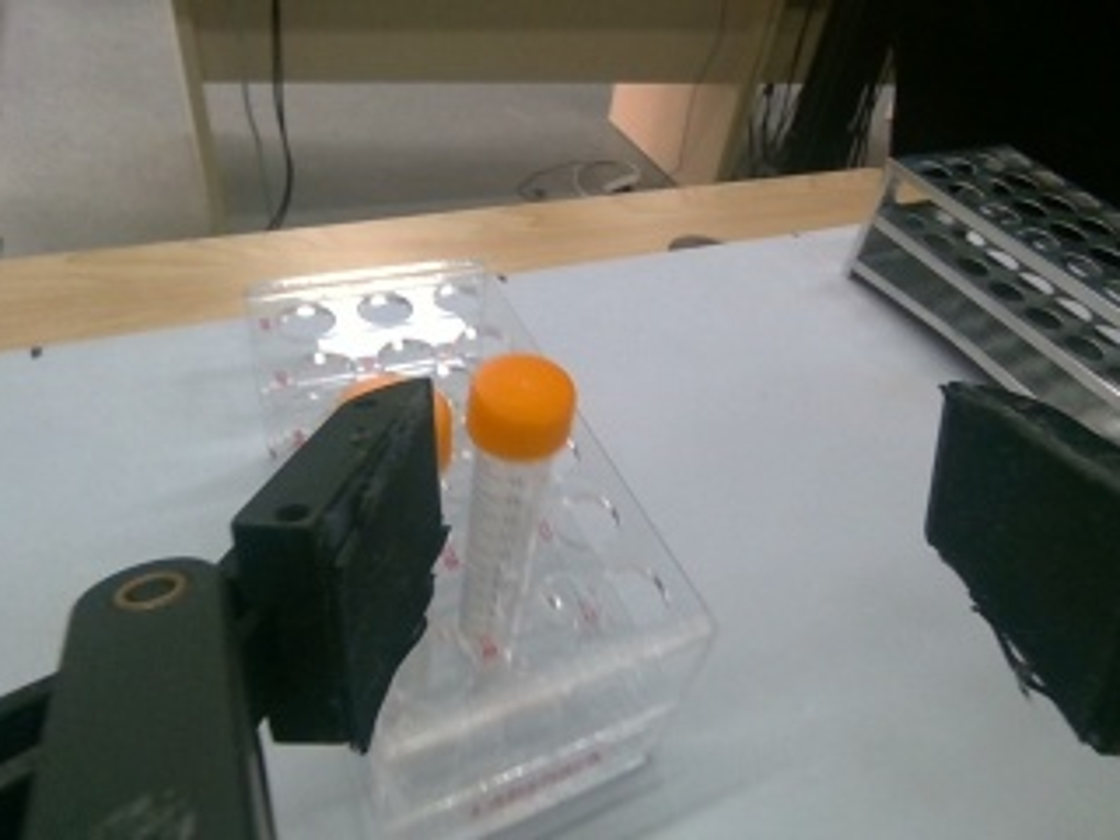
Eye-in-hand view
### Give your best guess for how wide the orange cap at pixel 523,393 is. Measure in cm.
2.0 cm

